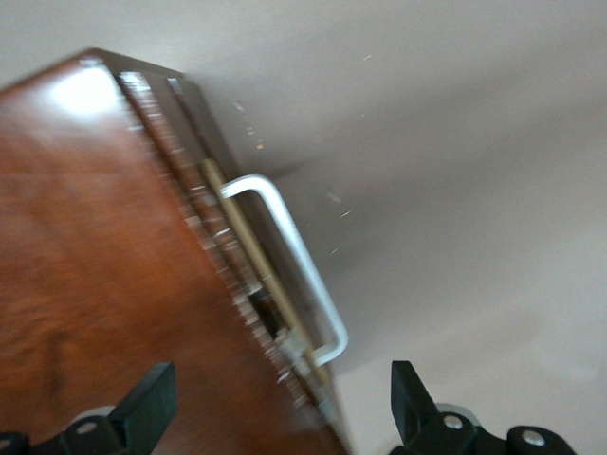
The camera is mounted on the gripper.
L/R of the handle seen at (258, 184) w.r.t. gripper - left
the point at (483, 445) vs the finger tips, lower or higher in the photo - lower
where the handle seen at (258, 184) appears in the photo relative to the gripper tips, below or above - above
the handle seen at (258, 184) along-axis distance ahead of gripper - 9 centimeters
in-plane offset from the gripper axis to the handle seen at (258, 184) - 2 centimeters left and 9 centimeters up
